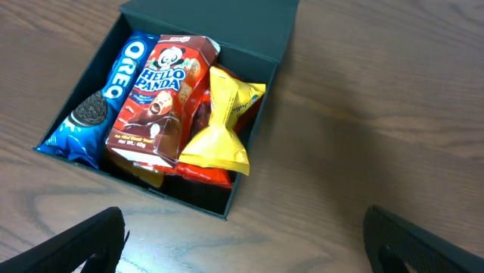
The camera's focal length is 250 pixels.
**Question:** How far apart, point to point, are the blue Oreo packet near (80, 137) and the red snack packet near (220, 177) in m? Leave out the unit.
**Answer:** 0.144

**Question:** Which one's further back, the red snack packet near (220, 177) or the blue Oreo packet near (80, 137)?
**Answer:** red snack packet

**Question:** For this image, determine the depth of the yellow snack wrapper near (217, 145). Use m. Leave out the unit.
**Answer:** 0.221

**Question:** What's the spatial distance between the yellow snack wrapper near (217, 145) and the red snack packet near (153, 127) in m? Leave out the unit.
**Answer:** 0.060

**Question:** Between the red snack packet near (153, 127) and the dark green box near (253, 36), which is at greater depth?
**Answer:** dark green box

